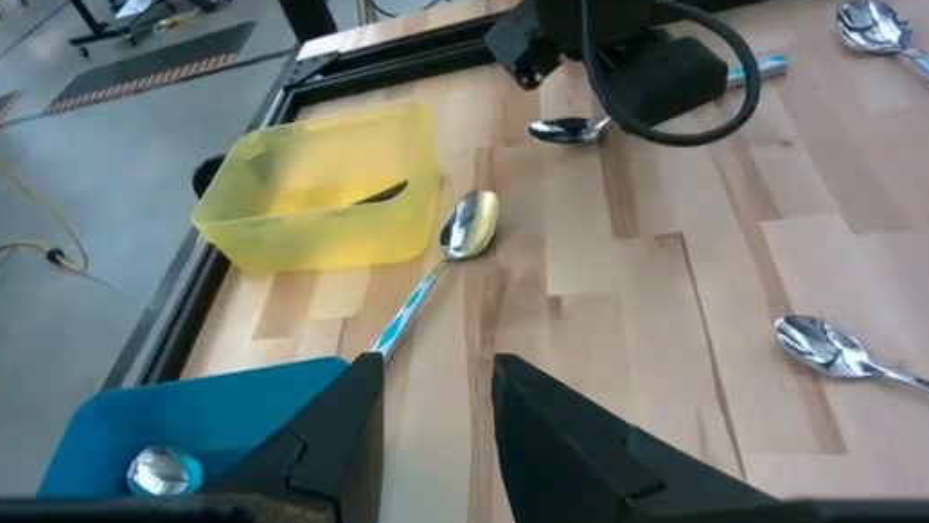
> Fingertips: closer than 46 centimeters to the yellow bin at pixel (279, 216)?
Yes.
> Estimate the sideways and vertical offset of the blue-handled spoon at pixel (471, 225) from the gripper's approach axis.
Right: 5.0 centimeters; down: 5.5 centimeters.
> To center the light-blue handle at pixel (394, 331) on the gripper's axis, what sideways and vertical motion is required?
Left: 0.6 centimeters; down: 11.0 centimeters.
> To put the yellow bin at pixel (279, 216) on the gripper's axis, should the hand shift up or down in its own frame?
Down.
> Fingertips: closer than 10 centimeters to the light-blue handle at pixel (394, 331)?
No.
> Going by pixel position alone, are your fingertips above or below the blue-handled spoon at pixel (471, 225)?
Below.
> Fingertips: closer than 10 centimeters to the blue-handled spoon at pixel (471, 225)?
No.
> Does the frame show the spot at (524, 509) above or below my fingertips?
Below.
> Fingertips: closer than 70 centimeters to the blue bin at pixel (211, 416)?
Yes.
